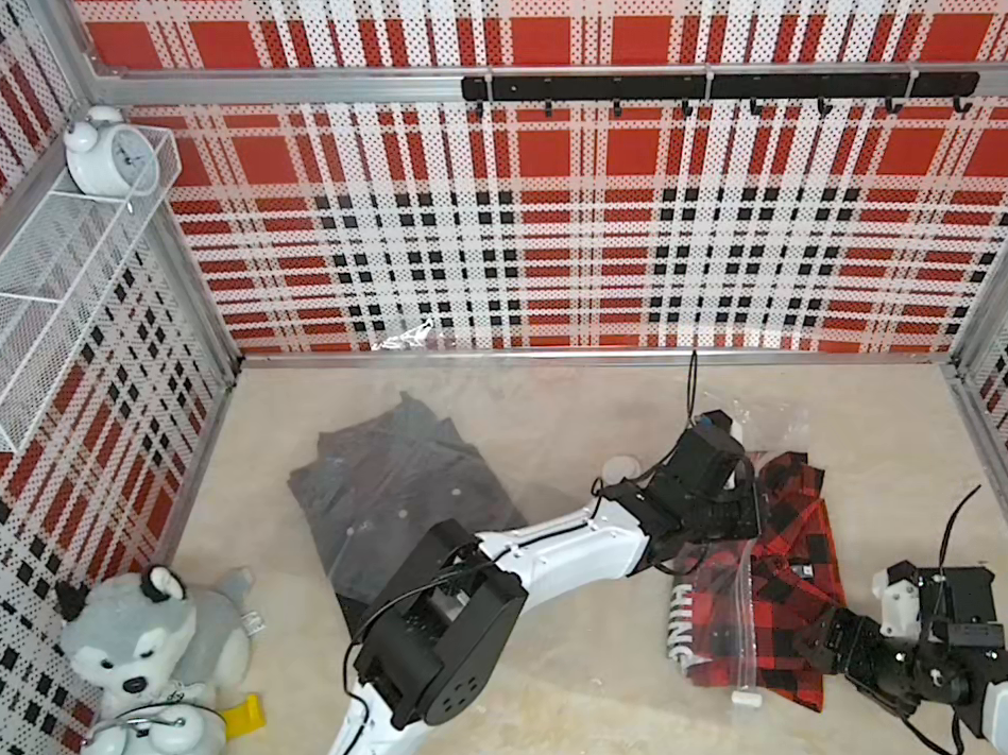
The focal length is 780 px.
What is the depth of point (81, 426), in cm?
91.2
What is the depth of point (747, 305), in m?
1.246
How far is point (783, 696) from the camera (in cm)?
87.5
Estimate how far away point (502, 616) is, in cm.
54.5
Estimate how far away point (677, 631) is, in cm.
91.4
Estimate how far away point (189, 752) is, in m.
0.749
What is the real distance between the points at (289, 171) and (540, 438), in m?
0.492
